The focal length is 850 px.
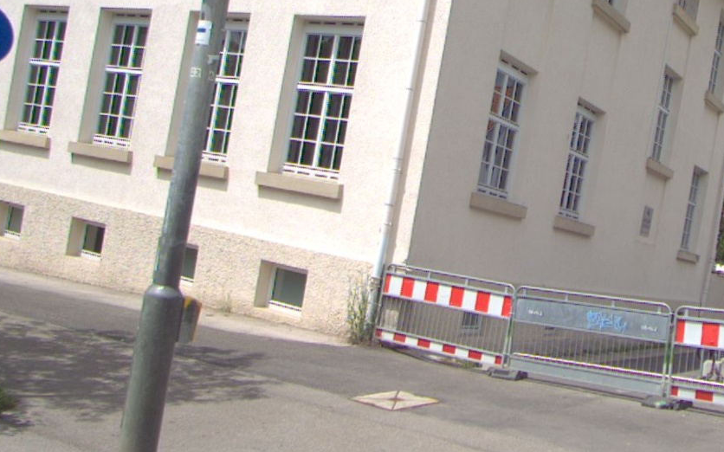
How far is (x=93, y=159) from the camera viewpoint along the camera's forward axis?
646 inches

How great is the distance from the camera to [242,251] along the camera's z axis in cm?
1388

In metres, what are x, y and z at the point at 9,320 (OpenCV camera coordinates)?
(-3.90, 1.04, 10.47)

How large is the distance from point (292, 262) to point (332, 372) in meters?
4.18

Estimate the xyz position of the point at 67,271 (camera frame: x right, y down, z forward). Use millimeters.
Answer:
(-5206, 797, 16546)

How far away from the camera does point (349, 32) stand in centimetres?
1327

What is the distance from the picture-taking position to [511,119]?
13968mm

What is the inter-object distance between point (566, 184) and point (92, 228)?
8.84 metres

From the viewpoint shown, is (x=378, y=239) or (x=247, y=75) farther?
(x=247, y=75)

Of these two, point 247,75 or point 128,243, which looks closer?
point 247,75

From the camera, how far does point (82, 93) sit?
16834 mm

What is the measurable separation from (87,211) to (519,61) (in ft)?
26.8

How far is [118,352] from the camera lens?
9.19 meters

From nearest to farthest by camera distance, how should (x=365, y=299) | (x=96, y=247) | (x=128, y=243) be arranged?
(x=365, y=299)
(x=128, y=243)
(x=96, y=247)

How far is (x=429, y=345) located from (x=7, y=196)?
401 inches

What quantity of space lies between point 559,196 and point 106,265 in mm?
8044

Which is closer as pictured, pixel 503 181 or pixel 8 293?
pixel 8 293

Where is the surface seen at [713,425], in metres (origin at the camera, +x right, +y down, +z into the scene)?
(3.64, 2.00, 8.38)

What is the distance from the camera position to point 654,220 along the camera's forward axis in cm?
1922

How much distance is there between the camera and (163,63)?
611 inches

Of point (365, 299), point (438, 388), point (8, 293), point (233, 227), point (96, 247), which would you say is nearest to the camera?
point (438, 388)

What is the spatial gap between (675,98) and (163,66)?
11.5 metres

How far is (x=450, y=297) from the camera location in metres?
11.4
